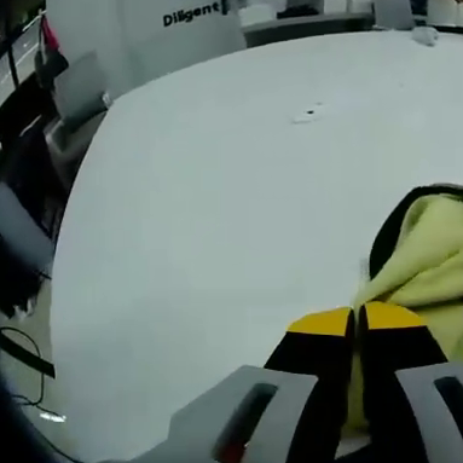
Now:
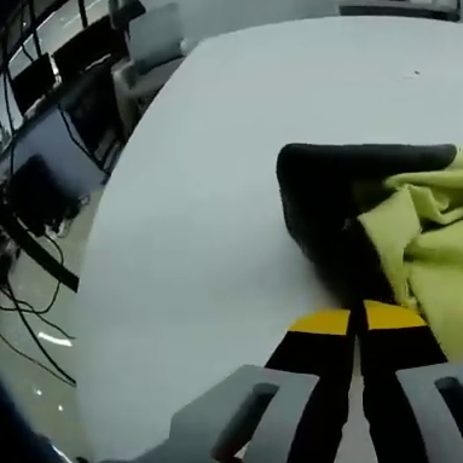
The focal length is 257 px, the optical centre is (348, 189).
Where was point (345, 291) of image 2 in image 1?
hidden
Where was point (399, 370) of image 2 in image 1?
on the gripper
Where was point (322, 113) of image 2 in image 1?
[211, 187]
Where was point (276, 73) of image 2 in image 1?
[173, 139]
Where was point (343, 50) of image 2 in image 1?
[240, 95]
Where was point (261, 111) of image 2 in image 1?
[159, 194]
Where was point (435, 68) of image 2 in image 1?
[334, 97]
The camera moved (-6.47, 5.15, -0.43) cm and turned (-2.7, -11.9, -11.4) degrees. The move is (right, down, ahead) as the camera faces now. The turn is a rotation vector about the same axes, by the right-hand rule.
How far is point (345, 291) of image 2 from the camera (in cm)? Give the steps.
Same point in image 1: hidden, so can't triangulate
Depth by eye: about 16.1 cm
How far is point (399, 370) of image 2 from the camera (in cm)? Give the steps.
Same point in image 1: it moves with the camera, so can't triangulate
Depth by eye: about 5.8 cm
